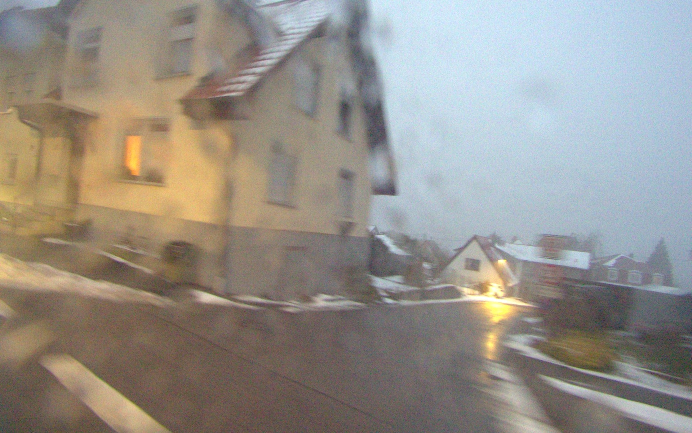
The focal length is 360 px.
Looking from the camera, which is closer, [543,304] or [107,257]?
[107,257]

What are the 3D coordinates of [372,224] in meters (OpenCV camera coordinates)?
(1.07, -0.09, 15.48)

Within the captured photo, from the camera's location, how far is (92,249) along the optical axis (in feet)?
28.3

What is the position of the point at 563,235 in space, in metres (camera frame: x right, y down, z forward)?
(6.08, 0.24, 9.99)

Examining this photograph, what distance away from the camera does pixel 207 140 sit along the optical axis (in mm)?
8419

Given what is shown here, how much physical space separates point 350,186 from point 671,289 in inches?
585

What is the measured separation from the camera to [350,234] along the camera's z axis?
14299 mm

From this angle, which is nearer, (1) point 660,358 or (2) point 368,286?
(1) point 660,358

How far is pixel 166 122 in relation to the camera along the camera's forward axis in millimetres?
9173

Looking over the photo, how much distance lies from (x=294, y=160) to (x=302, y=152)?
36cm

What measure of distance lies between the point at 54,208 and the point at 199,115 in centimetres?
598

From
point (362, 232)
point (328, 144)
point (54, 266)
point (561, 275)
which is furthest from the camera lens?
point (362, 232)

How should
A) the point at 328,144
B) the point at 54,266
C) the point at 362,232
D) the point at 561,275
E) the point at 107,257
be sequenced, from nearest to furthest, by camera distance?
1. the point at 54,266
2. the point at 107,257
3. the point at 561,275
4. the point at 328,144
5. the point at 362,232

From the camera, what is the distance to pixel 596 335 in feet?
32.1

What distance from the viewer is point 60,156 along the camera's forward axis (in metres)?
11.3

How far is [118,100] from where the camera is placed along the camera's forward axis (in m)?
10.1

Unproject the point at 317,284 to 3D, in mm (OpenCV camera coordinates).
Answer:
(-1042, 1934, 12370)

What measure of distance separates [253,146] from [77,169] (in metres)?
6.35

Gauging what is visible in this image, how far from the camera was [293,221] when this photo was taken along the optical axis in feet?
35.8

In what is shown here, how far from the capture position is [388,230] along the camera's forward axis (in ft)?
87.9

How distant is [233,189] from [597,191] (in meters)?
9.55

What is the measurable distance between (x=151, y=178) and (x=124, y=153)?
1713mm

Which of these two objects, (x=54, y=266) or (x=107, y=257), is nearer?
(x=54, y=266)
